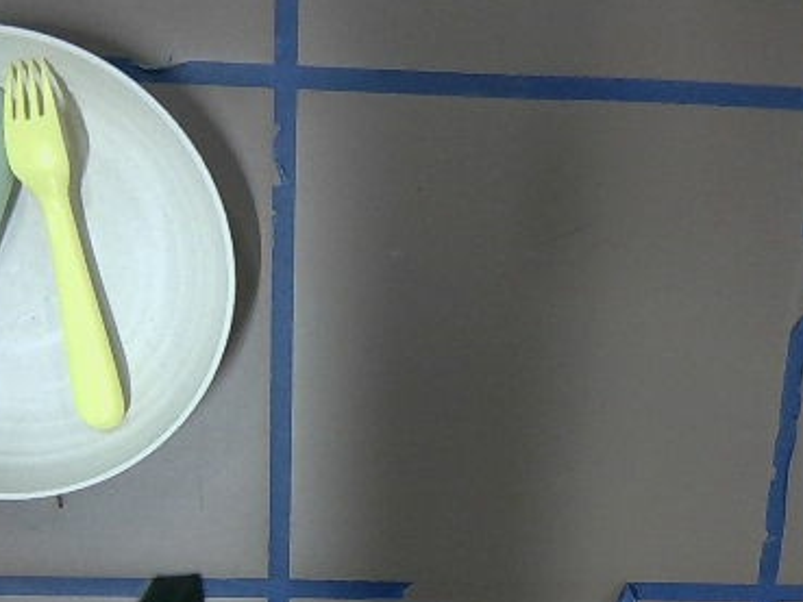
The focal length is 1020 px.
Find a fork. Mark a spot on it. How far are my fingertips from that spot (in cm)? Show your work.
Where the fingertips would meet: at (508, 600), depth ≈ 15.9 cm
Fork: at (33, 133), depth ≈ 41.3 cm
Ahead = object depth - fingertip depth = 41.3 - 15.9 = 25.4 cm
Right of the fingertips ≈ -17.4 cm
Down from the fingertips ≈ -12.8 cm
Total distance = √(ahead² + right² + down²) = √(25.4² + (-17.4)² + (-12.8)²) = 33.3 cm
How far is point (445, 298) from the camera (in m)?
0.462
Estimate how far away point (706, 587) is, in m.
0.502
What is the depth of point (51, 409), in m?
0.460
